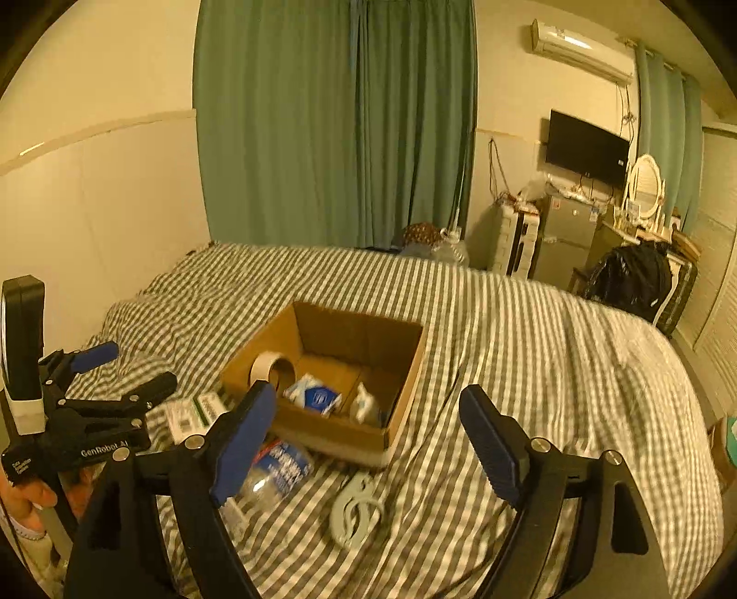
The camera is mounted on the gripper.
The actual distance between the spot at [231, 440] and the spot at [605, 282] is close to 59.8in.
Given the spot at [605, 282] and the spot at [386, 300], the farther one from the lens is the spot at [605, 282].
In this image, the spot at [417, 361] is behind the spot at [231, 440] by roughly 10.8in.
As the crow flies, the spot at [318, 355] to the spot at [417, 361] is 8.1in.
